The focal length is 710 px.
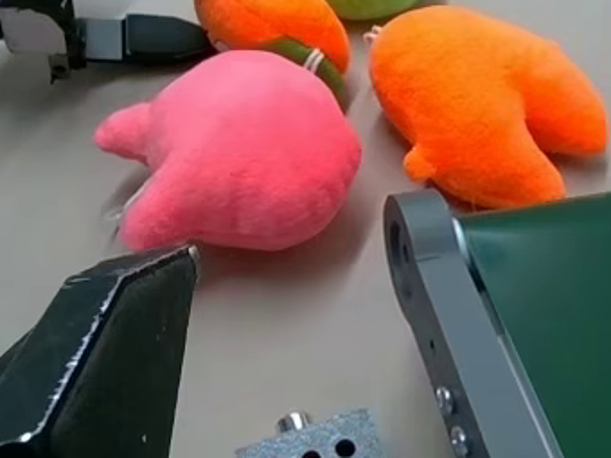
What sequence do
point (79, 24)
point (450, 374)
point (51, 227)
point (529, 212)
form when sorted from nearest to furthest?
point (450, 374) < point (529, 212) < point (51, 227) < point (79, 24)

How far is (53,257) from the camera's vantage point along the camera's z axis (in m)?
0.286

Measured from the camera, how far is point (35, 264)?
284 millimetres

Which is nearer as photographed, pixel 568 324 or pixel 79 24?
pixel 568 324

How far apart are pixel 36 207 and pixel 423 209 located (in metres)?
0.176

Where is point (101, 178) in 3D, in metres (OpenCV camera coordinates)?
(-0.088, -0.022, 0.315)

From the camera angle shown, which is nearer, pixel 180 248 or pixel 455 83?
pixel 180 248

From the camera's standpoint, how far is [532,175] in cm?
27.5

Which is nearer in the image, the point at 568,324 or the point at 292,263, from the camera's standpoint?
the point at 568,324

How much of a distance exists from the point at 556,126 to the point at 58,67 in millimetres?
240

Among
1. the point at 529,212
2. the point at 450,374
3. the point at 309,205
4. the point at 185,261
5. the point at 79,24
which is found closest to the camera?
the point at 185,261

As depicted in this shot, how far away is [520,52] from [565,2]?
132 millimetres

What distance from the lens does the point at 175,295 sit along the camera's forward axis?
0.306 ft

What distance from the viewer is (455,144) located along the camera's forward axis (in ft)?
0.907

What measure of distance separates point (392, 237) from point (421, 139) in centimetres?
7.9

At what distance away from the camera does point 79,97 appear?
1.167 feet

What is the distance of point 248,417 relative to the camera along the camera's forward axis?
0.234 m

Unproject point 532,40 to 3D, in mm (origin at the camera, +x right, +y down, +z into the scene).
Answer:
(98, -82, 300)

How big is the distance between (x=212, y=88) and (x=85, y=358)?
215mm

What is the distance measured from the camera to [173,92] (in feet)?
0.901

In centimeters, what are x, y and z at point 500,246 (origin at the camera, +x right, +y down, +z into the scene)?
(5.7, 0.5, 20.3)

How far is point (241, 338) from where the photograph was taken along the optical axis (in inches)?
9.98
